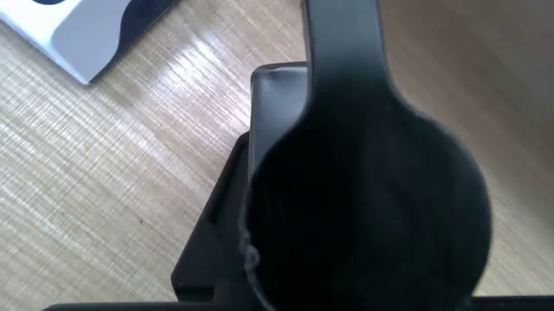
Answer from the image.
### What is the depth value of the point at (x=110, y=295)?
About 0.16 meters from the camera.

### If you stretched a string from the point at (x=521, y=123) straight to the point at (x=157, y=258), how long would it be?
~0.31 meters

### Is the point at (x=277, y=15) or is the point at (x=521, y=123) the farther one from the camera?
My answer is the point at (x=521, y=123).

